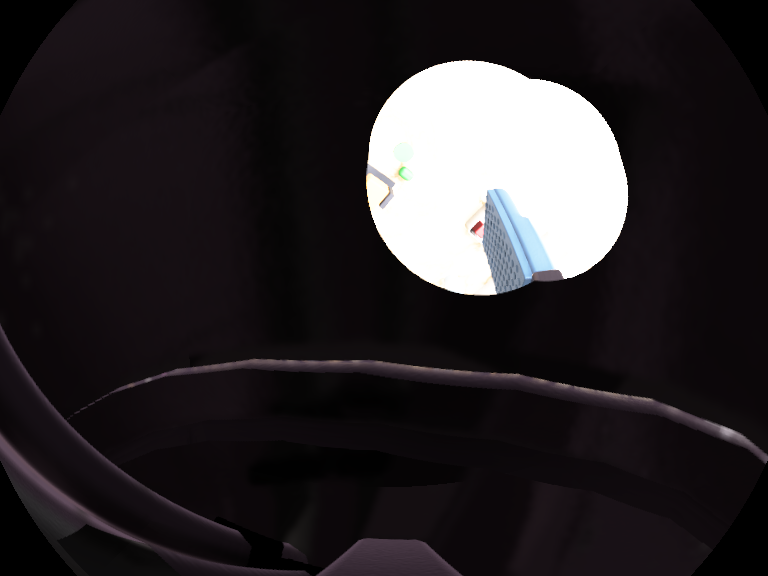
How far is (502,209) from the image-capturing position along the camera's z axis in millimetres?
94

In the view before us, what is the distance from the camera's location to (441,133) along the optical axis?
417mm

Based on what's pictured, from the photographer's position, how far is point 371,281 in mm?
22

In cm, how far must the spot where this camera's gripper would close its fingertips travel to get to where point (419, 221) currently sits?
44.4

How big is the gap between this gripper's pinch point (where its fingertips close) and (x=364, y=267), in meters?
0.110

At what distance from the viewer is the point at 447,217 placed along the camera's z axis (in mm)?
545

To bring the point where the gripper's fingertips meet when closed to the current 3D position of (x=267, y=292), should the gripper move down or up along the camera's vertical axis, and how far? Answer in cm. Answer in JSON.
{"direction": "down", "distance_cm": 3.0}

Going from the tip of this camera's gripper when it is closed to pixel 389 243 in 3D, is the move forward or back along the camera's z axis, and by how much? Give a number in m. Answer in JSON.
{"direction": "forward", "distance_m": 0.457}

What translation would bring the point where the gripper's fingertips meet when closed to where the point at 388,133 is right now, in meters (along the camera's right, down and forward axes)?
(0.004, -0.260, 0.287)

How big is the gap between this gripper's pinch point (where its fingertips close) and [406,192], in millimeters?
412

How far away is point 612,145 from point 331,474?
7.337 ft

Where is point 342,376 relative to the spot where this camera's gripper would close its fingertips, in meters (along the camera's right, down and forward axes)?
(-0.009, 0.039, -0.102)

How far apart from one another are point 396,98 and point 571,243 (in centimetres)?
61.9

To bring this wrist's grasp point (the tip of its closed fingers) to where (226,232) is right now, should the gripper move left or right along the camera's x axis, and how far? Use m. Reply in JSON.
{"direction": "left", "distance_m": 0.020}

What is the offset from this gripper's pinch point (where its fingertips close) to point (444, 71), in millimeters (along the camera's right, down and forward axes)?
(105, -361, 203)

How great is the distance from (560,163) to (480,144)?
136.9 centimetres

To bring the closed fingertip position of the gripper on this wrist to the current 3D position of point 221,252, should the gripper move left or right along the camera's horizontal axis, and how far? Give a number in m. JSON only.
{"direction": "left", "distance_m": 0.021}

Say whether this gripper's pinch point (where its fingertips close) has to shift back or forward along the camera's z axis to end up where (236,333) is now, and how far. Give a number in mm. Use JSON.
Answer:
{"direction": "back", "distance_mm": 102}

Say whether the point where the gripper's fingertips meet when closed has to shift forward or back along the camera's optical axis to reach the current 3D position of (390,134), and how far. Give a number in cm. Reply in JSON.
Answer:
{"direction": "forward", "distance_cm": 28.9}

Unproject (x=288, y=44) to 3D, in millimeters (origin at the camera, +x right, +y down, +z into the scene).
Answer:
(-8, -21, 13)
